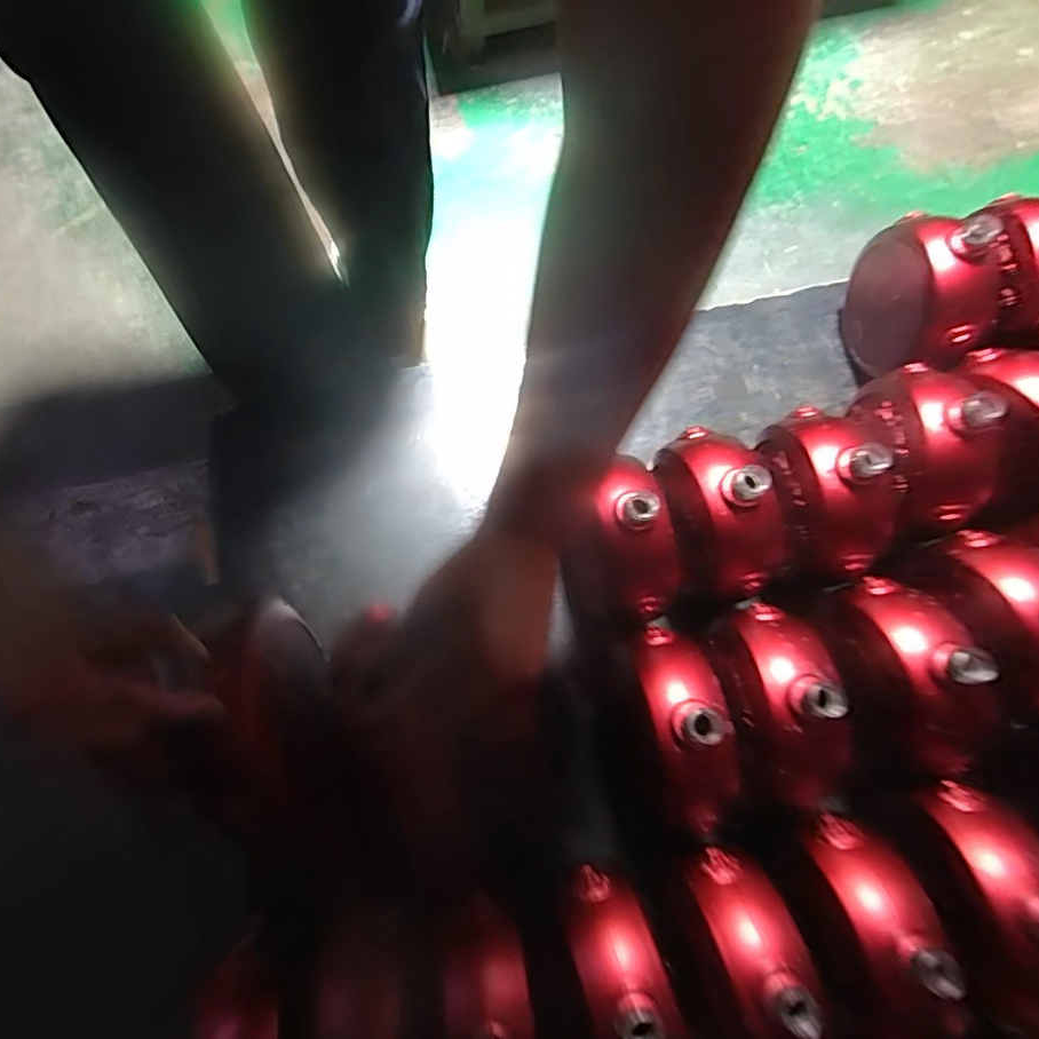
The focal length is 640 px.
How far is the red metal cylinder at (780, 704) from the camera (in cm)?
43.9
